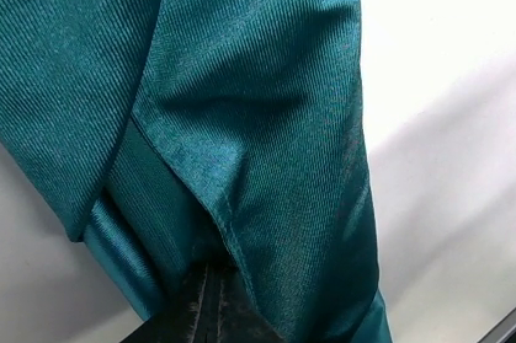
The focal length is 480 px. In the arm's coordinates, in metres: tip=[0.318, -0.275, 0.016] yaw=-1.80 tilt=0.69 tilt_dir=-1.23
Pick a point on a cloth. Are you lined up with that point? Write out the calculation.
Cloth: at (161, 65)
Going straight down, the gripper lands at: (204, 261)
Gap right in the image ≈ -0.014 m
Gap up in the image ≈ 0.065 m
Image right, in the arm's axes = (cos(yaw), sin(yaw)) = (cos(-1.80), sin(-1.80)) = (-0.227, -0.974)
Image up, in the arm's axes = (-sin(yaw), cos(yaw)) = (0.974, -0.227)
Move = gap right × image right + gap up × image up = -0.014 × (-0.227, -0.974) + 0.065 × (0.974, -0.227) = (0.066, -0.001) m
New position = tip + move = (0.318, -0.275) + (0.066, -0.001) = (0.384, -0.276) m
Distance to move = √(0.066² + (-0.001)²) = 0.066 m
Lined up (within 0.02 m)? 0.066 ≥ 0.02, so no
